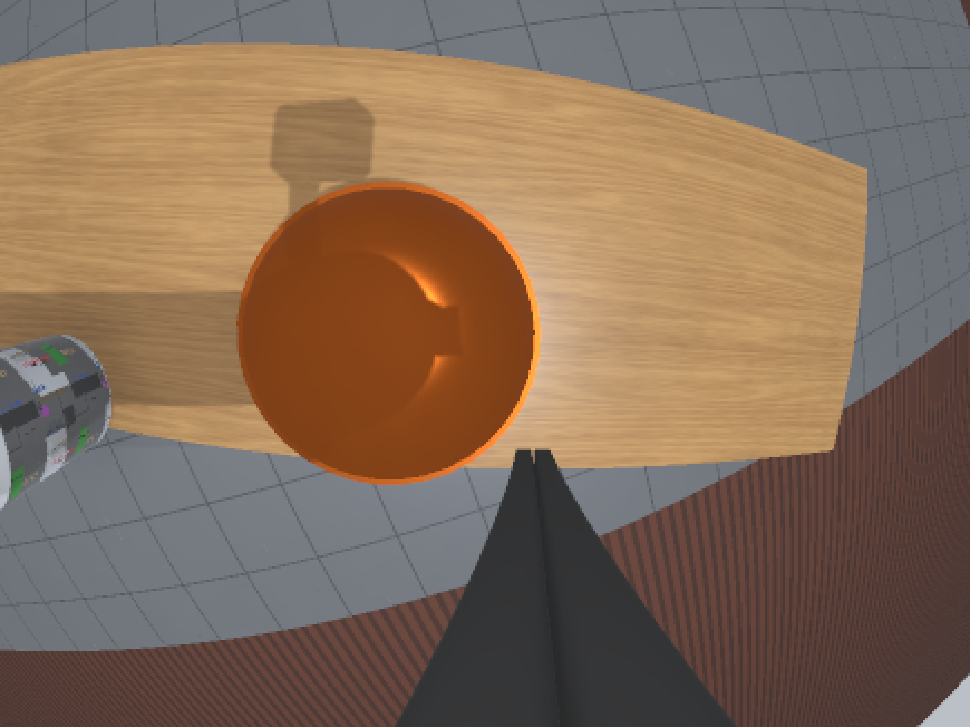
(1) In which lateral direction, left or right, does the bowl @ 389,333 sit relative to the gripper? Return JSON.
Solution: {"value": "left"}
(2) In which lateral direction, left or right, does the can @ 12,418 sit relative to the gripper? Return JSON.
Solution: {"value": "left"}
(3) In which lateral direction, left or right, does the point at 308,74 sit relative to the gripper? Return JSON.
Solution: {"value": "left"}
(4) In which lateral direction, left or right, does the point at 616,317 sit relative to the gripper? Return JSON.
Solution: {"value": "right"}
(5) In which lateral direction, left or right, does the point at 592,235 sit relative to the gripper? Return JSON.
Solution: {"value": "right"}
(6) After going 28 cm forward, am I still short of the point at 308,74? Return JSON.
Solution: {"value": false}
